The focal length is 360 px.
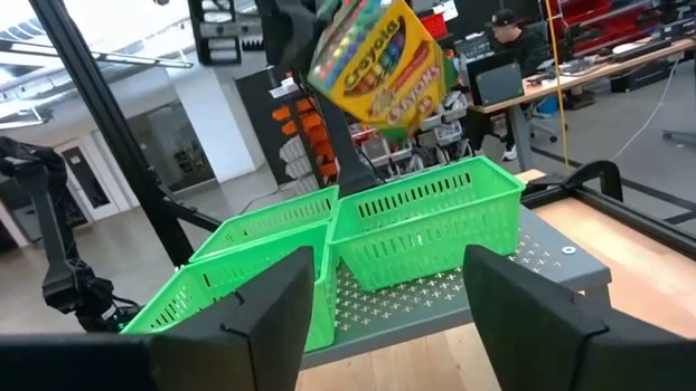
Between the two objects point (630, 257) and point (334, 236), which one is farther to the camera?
point (630, 257)

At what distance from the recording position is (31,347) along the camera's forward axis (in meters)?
0.04

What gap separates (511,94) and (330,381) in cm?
194.8

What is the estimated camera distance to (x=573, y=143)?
3.01 m

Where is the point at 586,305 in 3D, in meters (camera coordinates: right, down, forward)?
(0.045, 0.021, 0.066)

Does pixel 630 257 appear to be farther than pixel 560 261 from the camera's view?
Yes

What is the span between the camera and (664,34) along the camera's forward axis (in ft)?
6.63

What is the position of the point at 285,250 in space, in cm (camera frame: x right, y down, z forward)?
(-5.8, 5.2, 34.0)

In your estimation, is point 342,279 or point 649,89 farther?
point 649,89

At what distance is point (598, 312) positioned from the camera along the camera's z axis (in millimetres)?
64

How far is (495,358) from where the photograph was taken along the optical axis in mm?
86

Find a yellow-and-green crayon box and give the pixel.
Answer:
[379,57]

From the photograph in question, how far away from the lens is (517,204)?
269 mm

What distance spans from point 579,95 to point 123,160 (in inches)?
164.76

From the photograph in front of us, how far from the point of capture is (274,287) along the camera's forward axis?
0.07 metres

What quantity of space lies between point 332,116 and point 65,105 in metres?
5.07

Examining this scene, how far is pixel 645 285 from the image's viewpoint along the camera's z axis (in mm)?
402
